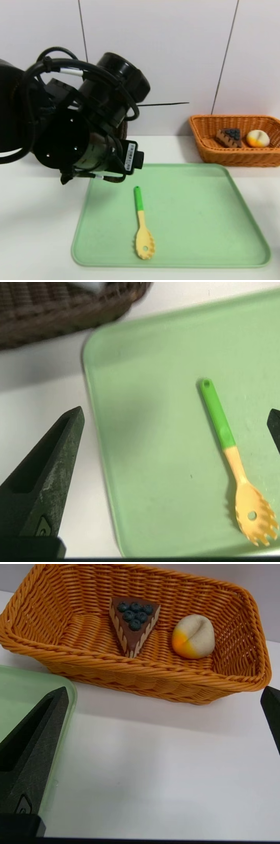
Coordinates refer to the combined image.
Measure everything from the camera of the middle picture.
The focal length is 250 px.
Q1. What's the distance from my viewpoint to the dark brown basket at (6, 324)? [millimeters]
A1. Maybe 197 mm.

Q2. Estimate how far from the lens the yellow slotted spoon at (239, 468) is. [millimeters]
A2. The camera is 251 mm from the yellow slotted spoon at (239, 468).

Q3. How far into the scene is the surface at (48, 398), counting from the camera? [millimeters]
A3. 292 mm or so.

